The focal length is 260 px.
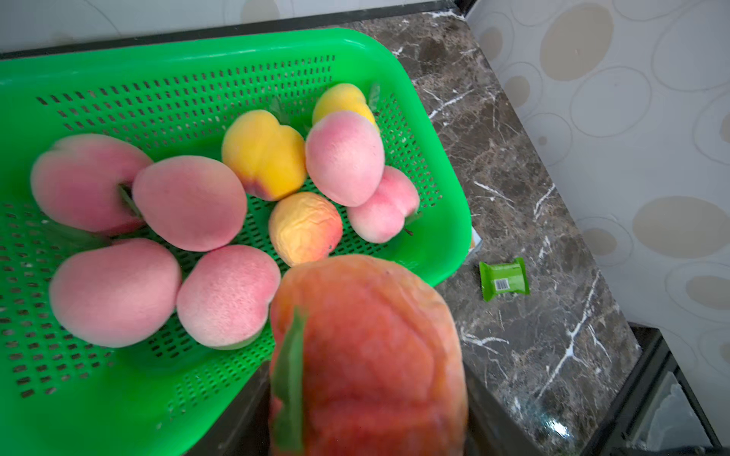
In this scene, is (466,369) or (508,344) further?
(508,344)

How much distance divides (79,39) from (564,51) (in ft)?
2.319

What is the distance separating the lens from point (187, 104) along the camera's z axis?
241mm

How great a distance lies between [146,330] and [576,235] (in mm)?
631

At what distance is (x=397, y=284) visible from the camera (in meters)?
0.077

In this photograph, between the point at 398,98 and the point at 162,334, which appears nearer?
the point at 162,334

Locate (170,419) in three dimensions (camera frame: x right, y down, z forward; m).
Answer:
(-0.128, 0.120, 0.171)

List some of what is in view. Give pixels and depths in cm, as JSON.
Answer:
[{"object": "orange-red peach", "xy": [367, 356], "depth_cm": 6.4}]

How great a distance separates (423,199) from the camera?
297mm

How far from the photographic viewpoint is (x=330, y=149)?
0.216 m

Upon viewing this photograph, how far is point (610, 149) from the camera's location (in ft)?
1.496

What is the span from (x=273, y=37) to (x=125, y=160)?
161mm

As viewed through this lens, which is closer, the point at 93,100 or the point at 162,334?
the point at 93,100

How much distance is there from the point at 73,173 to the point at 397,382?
259 millimetres

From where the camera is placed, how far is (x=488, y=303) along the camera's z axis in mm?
377

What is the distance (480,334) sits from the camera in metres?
0.361

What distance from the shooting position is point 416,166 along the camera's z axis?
0.295 metres

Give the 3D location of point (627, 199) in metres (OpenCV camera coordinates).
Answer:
(0.482, -0.047, 0.464)
